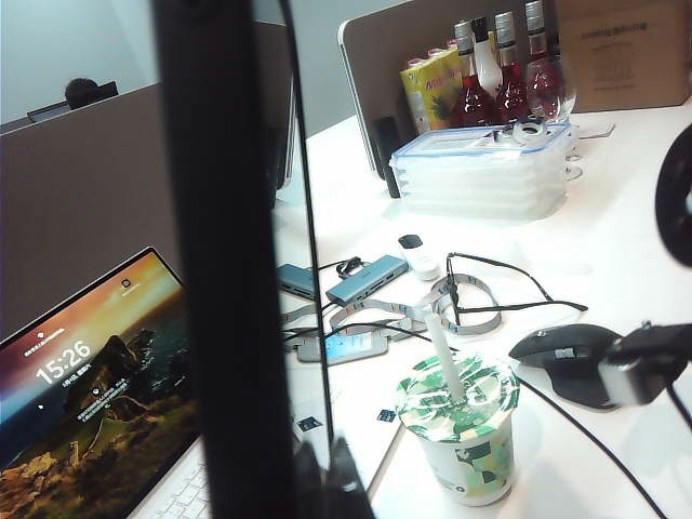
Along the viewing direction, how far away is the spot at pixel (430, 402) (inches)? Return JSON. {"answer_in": 14.1}
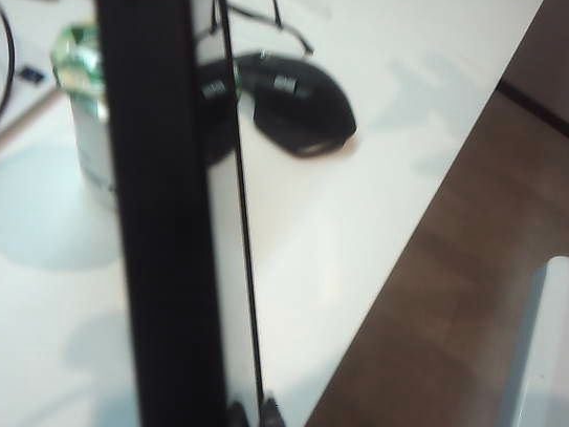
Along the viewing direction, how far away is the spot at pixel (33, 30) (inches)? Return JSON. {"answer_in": 14.2}
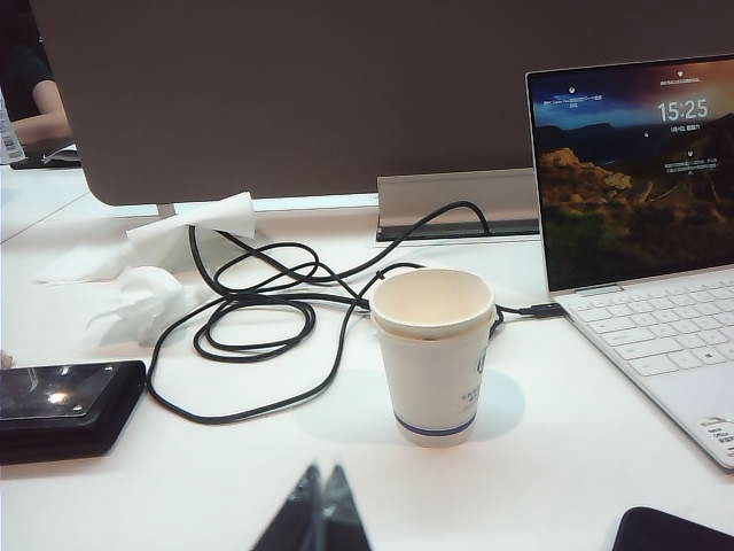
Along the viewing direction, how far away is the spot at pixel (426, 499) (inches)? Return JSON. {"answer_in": 11.4}
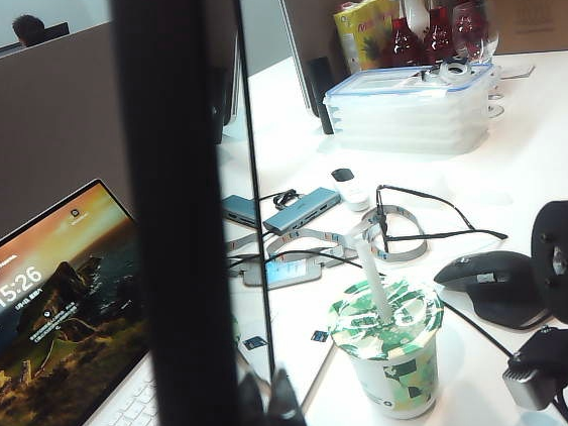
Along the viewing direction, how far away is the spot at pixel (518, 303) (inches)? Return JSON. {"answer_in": 16.8}
